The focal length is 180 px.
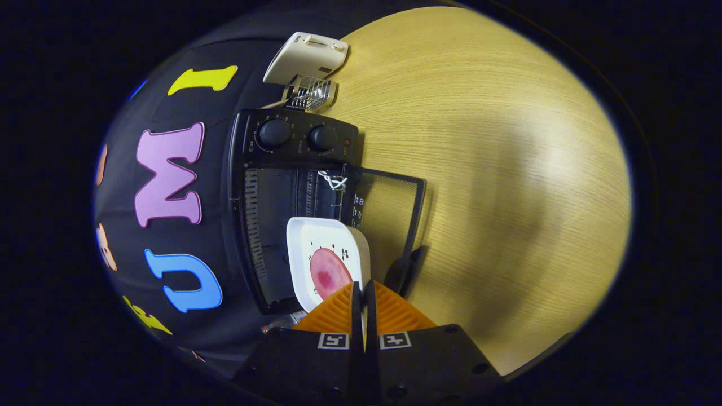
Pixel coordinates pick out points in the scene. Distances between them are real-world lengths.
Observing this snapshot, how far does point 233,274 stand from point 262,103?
2.367ft

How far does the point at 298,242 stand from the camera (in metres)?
0.244

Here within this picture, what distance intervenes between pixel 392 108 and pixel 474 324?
1.265 ft

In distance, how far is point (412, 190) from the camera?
0.227 m

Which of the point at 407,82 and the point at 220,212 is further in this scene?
the point at 220,212

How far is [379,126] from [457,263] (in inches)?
9.93

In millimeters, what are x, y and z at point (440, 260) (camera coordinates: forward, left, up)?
(208, -94, -80)

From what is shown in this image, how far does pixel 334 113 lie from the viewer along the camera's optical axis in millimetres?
342

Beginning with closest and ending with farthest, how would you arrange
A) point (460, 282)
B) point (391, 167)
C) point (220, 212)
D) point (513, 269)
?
1. point (513, 269)
2. point (460, 282)
3. point (391, 167)
4. point (220, 212)

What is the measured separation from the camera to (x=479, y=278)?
167mm

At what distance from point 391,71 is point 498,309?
1.452 feet

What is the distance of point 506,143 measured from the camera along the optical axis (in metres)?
0.137

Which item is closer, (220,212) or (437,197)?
(437,197)

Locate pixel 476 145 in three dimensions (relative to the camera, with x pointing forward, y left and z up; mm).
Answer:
(164, -123, 77)

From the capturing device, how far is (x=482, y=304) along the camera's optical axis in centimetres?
15.8

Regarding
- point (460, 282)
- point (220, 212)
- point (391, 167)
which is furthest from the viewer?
point (220, 212)

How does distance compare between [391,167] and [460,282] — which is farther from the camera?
[391,167]

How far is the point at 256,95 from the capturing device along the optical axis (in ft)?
1.468

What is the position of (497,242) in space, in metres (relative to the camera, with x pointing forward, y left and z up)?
(0.155, -0.142, -0.045)

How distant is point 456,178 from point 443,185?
20mm

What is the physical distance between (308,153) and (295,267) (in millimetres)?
190

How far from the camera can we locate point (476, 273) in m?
0.171

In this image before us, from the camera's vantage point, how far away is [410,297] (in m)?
0.240
